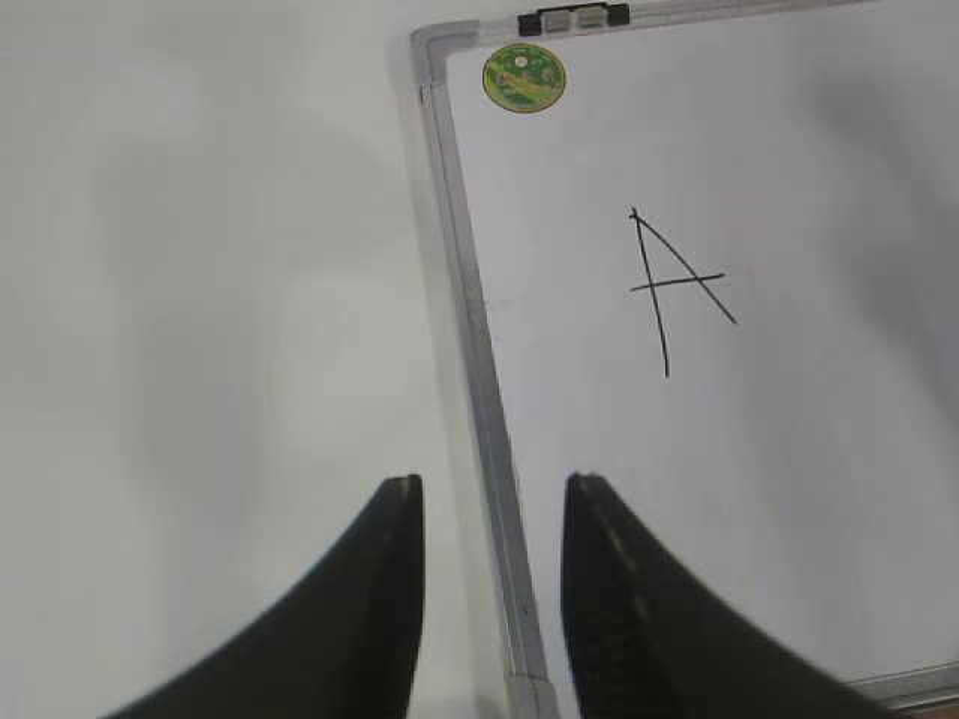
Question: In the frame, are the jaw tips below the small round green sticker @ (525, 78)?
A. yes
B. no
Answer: A. yes

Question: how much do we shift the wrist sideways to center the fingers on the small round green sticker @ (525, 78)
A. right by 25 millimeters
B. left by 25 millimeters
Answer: A. right by 25 millimeters

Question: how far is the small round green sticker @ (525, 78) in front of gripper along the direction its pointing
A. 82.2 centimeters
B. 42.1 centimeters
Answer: B. 42.1 centimeters

